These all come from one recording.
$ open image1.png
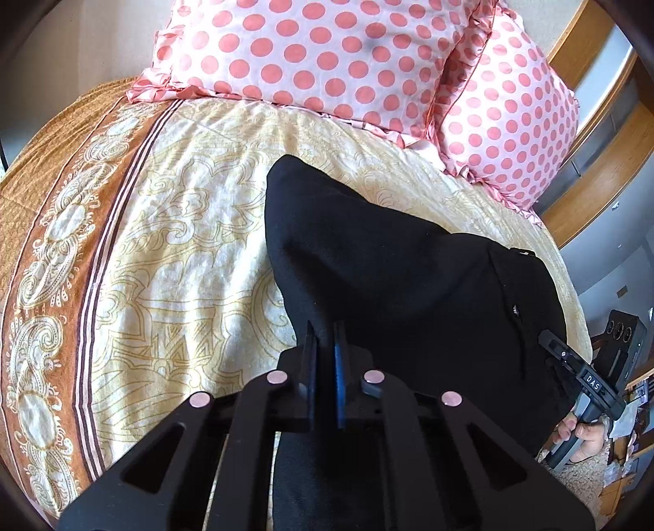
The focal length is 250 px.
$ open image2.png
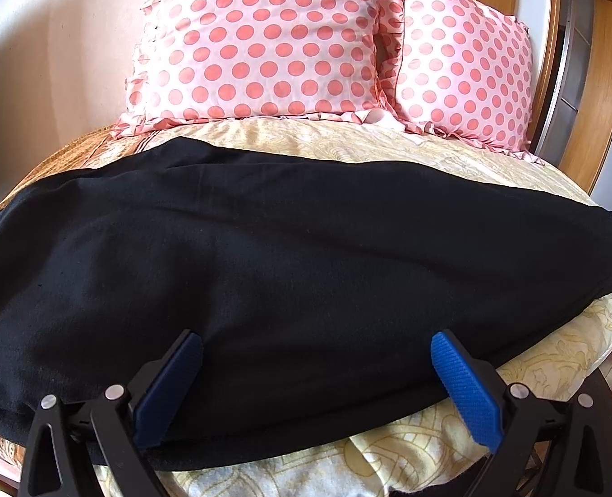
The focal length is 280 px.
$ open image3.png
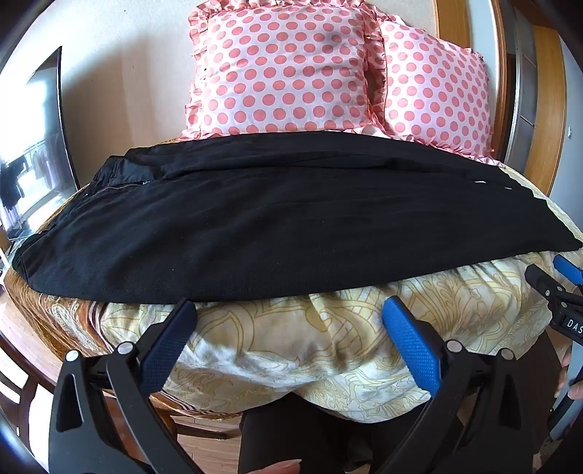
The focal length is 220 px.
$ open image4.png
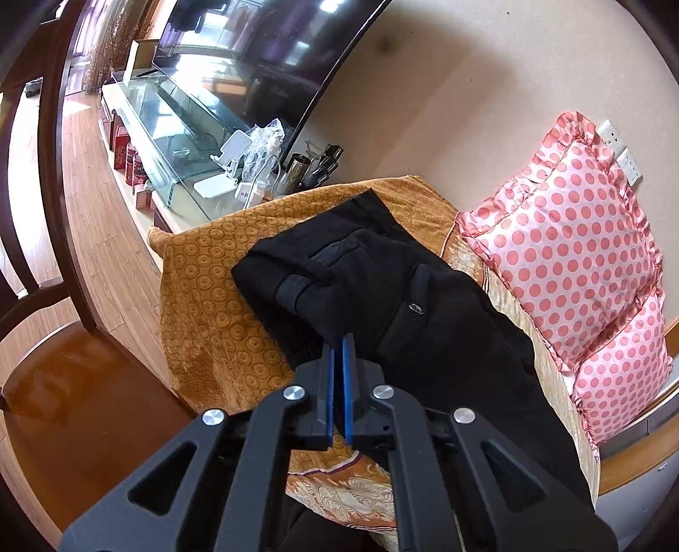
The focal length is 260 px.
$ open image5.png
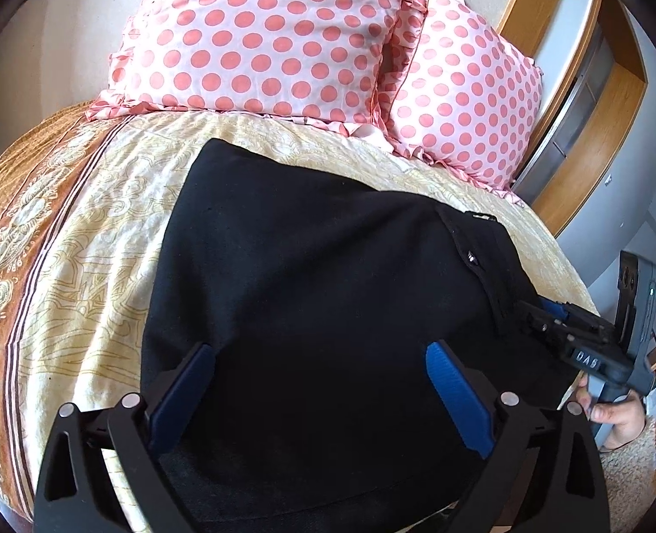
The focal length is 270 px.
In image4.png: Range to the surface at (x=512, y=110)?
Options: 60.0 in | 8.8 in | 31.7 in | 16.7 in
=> 16.7 in
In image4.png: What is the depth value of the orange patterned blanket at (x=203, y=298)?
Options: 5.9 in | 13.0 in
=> 5.9 in
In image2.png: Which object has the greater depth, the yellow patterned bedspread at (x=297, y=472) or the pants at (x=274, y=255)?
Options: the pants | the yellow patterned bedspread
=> the pants
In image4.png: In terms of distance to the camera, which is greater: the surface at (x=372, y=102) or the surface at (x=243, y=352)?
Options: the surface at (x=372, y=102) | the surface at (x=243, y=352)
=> the surface at (x=372, y=102)
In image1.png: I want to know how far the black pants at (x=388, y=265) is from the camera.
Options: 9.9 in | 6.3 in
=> 6.3 in
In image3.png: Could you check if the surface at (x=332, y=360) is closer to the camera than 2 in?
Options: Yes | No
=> No
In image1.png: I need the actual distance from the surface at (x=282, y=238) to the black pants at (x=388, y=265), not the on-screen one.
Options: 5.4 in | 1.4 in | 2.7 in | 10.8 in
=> 2.7 in
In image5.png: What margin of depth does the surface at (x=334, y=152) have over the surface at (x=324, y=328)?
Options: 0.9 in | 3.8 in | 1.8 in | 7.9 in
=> 7.9 in
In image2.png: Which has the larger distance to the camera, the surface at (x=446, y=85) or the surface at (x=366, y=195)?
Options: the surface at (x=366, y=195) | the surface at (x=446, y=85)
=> the surface at (x=446, y=85)
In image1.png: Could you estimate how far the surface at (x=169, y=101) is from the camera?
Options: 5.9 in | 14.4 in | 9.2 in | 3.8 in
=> 9.2 in
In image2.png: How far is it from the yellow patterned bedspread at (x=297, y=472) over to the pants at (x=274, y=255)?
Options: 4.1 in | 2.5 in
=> 4.1 in
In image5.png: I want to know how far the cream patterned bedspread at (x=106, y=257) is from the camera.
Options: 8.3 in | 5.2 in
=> 5.2 in
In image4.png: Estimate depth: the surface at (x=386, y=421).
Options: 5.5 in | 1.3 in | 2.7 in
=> 2.7 in
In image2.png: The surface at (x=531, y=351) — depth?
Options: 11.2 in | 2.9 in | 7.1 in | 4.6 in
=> 4.6 in
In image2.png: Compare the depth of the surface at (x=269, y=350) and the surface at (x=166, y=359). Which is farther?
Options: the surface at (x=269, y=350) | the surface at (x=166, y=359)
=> the surface at (x=269, y=350)
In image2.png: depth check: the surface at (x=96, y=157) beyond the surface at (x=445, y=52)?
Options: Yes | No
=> No
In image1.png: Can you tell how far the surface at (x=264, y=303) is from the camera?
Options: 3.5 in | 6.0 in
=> 6.0 in
